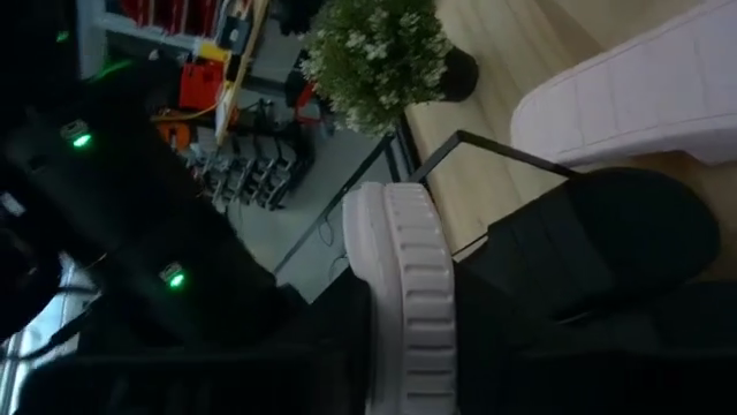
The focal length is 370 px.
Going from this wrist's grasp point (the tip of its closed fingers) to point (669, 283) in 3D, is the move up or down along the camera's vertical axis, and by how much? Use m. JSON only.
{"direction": "down", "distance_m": 0.028}

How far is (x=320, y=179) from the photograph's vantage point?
319.4 centimetres

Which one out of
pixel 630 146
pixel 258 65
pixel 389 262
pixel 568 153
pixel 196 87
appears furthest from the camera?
pixel 258 65

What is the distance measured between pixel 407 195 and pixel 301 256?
11.673 feet

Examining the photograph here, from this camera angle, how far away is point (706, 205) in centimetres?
23.0

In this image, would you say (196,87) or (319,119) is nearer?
(196,87)

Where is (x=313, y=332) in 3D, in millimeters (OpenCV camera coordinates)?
(-10, 20, 63)

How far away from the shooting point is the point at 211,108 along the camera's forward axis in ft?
9.123

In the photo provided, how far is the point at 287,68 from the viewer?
9.851ft

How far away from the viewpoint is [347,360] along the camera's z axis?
0.057 metres

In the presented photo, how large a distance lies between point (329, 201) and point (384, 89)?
2.643m

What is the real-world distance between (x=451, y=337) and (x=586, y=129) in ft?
0.954

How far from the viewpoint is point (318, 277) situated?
3.193m

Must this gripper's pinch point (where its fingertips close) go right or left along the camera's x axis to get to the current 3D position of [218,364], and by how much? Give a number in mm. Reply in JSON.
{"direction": "left", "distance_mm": 24}

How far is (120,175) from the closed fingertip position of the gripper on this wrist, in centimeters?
11.4

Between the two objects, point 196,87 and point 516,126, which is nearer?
point 516,126

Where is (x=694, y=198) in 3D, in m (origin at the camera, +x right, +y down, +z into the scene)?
(0.206, -0.008, 0.235)

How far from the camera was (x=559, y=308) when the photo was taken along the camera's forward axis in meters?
0.267

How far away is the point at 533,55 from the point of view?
1.350ft

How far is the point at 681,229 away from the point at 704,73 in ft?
0.325

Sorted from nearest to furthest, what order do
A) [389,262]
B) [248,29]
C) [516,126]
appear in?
[389,262] < [516,126] < [248,29]

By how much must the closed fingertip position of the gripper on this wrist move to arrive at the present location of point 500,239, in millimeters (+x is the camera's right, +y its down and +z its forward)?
(100, 5, 208)

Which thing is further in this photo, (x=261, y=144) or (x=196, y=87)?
(x=261, y=144)

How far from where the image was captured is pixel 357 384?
0.226 feet

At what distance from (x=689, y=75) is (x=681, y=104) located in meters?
0.018

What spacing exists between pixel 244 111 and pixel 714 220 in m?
3.401

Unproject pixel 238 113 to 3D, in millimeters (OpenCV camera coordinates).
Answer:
(-1136, -838, 3200)
